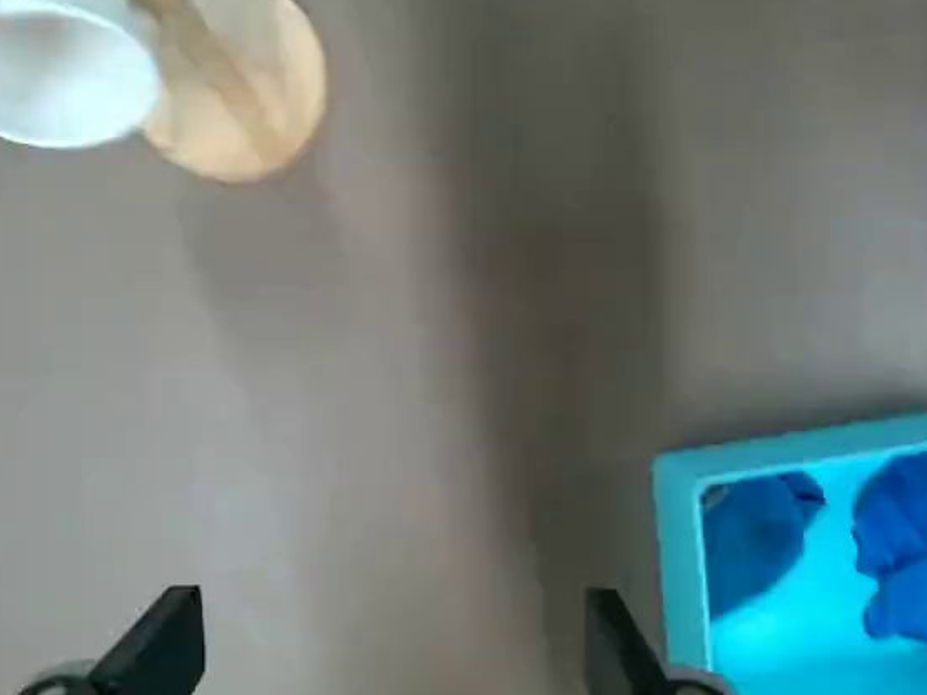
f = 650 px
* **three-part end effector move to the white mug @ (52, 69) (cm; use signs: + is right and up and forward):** -18.4, 18.7, 18.6
